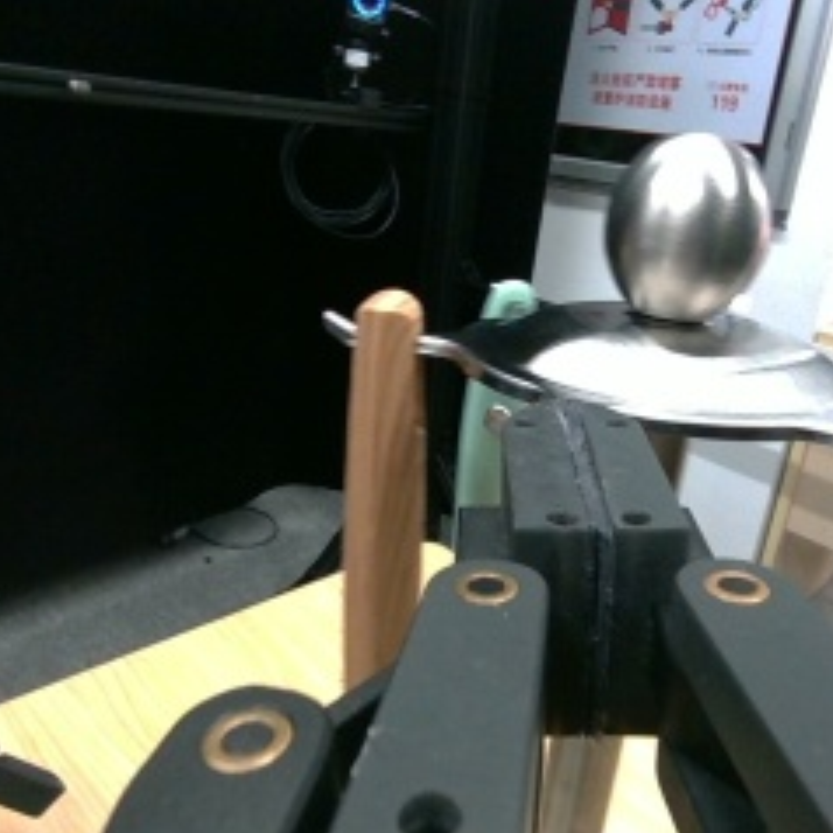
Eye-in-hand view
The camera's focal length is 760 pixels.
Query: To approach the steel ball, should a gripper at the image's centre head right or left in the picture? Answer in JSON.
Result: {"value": "right"}
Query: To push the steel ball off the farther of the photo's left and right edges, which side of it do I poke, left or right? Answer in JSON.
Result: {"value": "right"}
